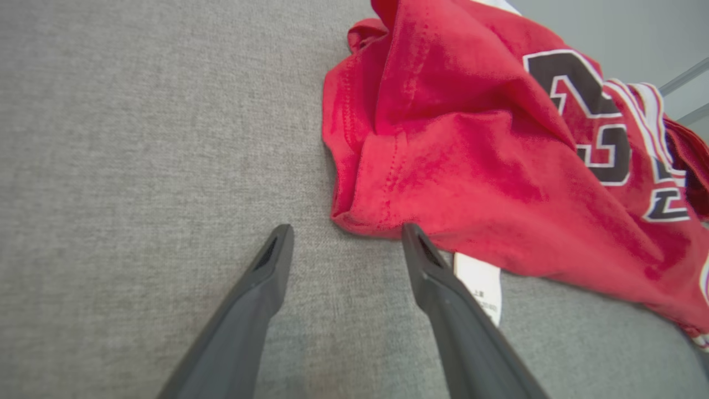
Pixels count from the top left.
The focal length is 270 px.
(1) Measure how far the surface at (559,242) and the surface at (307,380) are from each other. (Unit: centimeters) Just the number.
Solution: 12.9
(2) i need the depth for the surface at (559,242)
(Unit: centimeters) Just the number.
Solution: 13.2
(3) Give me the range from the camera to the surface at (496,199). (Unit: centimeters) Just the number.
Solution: 13.1
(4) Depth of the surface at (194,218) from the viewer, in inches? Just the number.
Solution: 3.6
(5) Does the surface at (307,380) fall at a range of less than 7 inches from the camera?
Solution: Yes
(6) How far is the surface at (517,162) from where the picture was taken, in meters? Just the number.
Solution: 0.136
